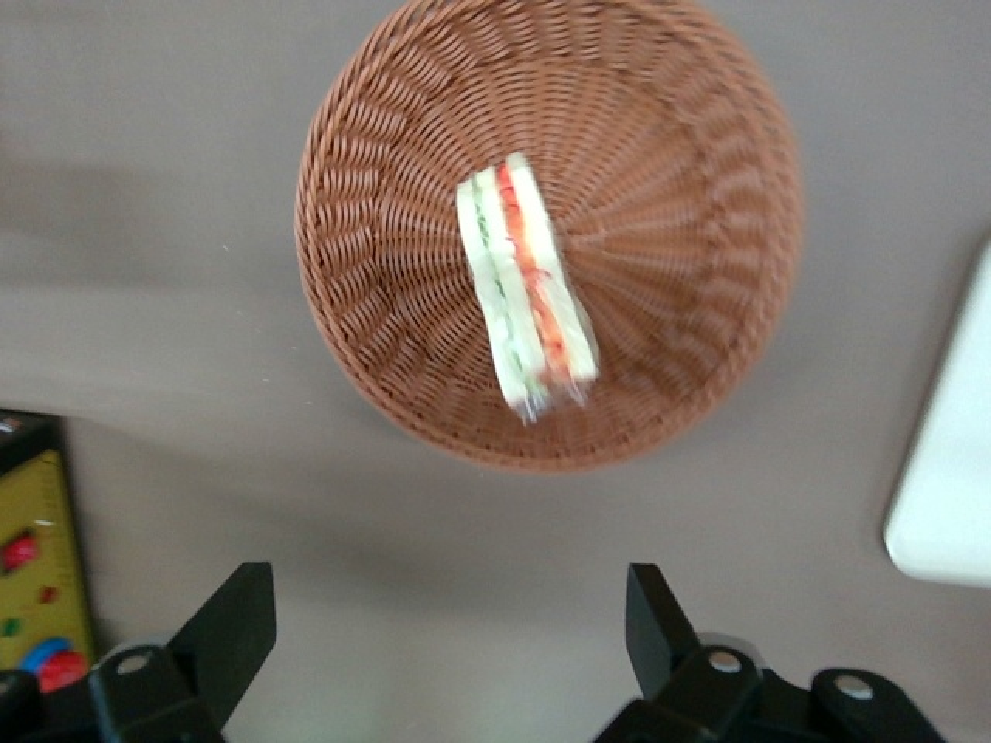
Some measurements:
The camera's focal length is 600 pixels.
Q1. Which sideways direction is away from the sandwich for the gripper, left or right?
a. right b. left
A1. b.

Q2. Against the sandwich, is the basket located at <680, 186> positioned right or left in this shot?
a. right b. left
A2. a.

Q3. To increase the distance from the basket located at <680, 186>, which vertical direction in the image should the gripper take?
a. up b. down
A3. b.

